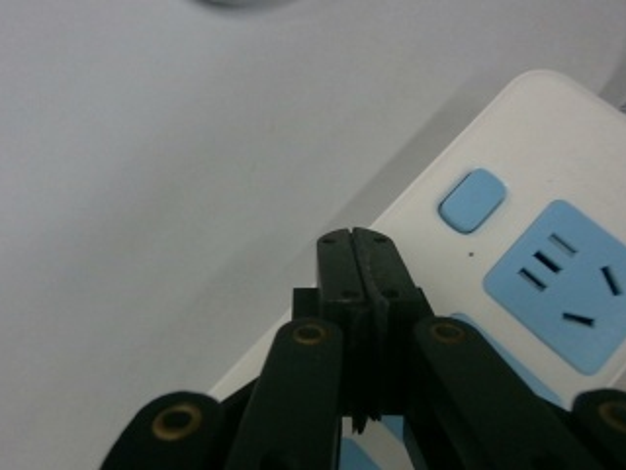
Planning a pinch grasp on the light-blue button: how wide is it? 0.012 metres
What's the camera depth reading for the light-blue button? 0.117 metres
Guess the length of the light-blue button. 0.019 metres
